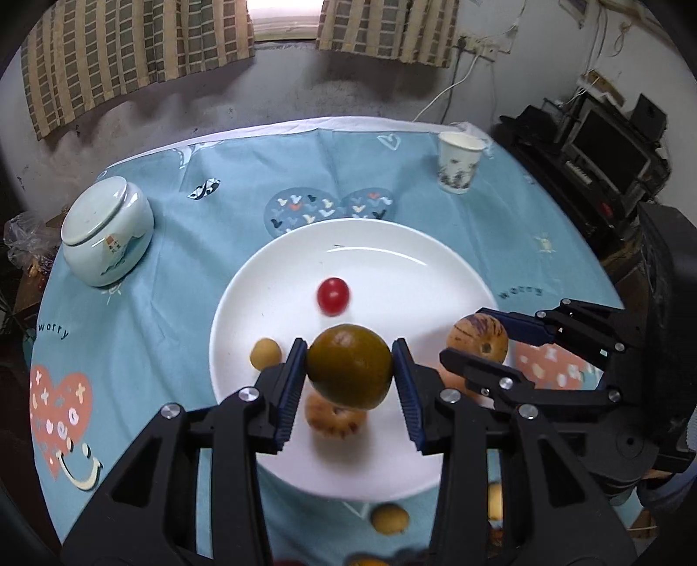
Q1. The paper cup lands on which side, right or left, if the image is flipped top-to-bottom?
A1. right

Q2. Suppose a fan blew on the paper cup from the side that faces away from the centre of the picture. Which way would it get pushed, left or right?
A2. left

Q3. If pixel rows were numbered from the bottom of the photo upward, which of the paper cup or the red cherry tomato at (332, 293) would sit on a lower-numbered row?
A3. the red cherry tomato

